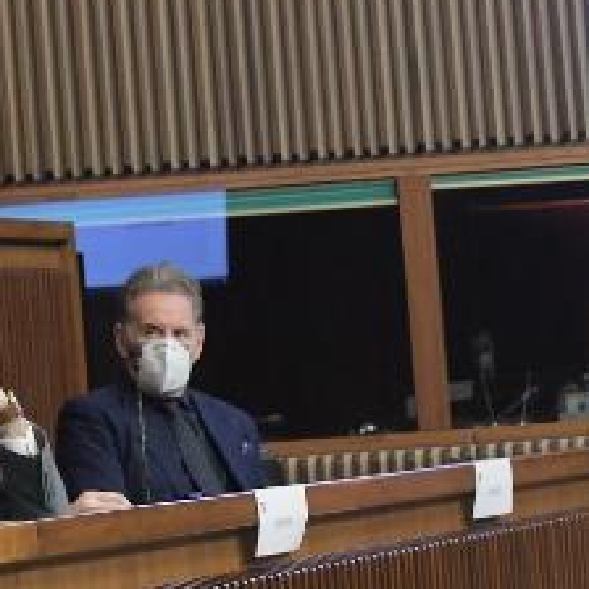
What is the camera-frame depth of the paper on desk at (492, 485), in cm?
577.8
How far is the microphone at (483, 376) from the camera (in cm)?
1134.5
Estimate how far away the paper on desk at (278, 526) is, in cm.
484.8
